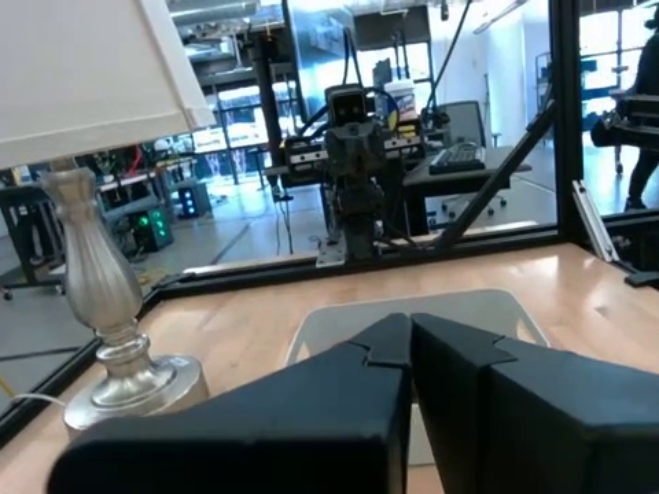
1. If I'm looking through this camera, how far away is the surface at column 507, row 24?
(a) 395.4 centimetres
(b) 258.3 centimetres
a
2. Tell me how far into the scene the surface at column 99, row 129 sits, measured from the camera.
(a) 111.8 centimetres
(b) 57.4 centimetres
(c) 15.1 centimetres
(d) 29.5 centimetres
d
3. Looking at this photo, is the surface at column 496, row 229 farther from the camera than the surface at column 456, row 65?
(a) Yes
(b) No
b
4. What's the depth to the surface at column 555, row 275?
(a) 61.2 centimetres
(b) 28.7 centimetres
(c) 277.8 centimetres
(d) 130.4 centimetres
a
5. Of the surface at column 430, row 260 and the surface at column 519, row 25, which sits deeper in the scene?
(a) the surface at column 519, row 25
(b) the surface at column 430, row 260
a
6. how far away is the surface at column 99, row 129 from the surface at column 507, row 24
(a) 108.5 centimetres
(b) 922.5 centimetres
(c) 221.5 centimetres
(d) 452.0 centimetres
d
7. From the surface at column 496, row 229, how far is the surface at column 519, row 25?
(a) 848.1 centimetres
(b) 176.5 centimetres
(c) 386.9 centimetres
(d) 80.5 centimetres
c
